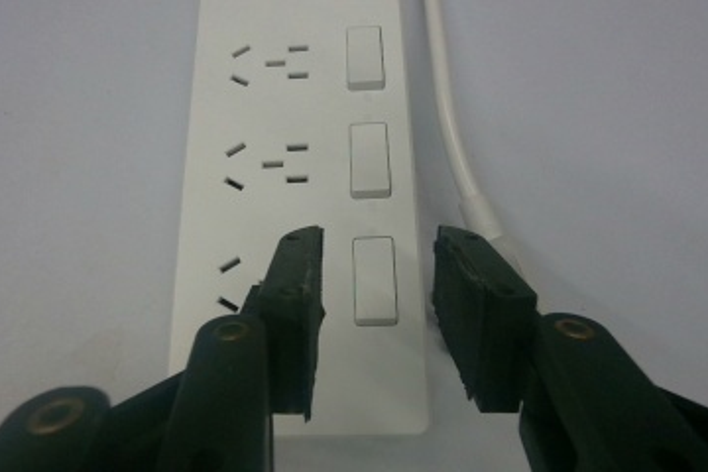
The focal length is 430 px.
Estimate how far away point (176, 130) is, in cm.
19.5
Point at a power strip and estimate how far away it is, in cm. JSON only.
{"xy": [299, 162], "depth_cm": 15.8}
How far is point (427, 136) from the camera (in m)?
0.182
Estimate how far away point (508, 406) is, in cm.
7.7
